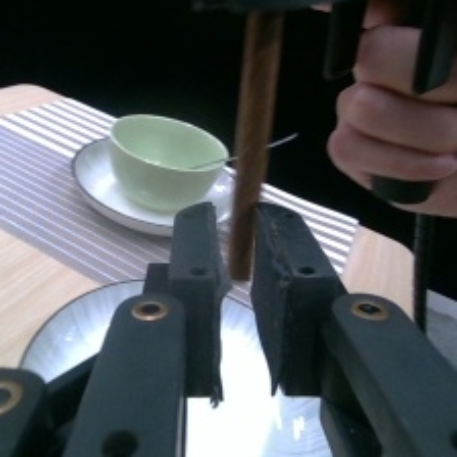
To centre the white plate at (141, 219) in the frame, would a left or right pan of the camera help? Answer: left
Would tapping the white plate at (141, 219) from the left move it closer to the middle of the image? Answer: yes
